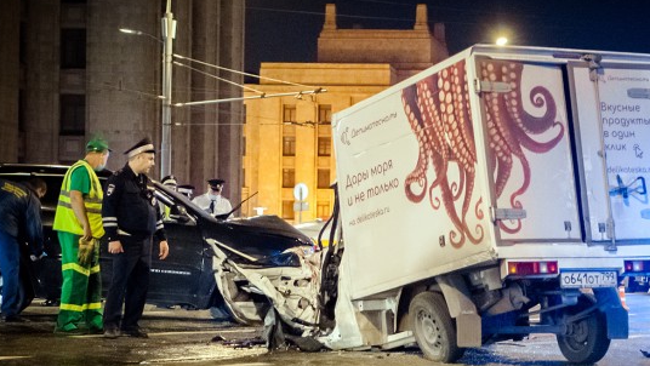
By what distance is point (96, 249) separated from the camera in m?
13.6

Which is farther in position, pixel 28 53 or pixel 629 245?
pixel 28 53

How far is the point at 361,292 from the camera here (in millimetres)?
11864

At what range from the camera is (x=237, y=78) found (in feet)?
256

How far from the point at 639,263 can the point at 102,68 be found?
47086mm

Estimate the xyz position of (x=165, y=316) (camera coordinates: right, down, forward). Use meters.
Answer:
(-1.95, 1.64, 16.78)

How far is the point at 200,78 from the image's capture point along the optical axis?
69.3 meters

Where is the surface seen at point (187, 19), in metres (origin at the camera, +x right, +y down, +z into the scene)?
(-6.52, -7.72, 64.93)

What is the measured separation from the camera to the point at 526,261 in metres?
10.4

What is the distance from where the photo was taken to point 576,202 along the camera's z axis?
10.8m

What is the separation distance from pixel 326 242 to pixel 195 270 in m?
1.82

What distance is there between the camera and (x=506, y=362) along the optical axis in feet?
37.2

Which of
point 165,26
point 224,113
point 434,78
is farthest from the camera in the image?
point 224,113

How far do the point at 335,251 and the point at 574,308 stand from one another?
2264mm

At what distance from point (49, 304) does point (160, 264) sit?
6.99 feet

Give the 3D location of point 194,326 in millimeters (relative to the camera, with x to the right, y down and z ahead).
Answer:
(-1431, 1577, 15053)

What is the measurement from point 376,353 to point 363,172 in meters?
1.59

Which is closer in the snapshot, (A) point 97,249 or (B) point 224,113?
(A) point 97,249

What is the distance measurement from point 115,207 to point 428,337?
3636mm

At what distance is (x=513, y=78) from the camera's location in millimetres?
10582

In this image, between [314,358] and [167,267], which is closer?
[314,358]

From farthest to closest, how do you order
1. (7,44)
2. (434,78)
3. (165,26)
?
(7,44) → (165,26) → (434,78)

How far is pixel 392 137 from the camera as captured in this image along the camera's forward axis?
11.6 metres
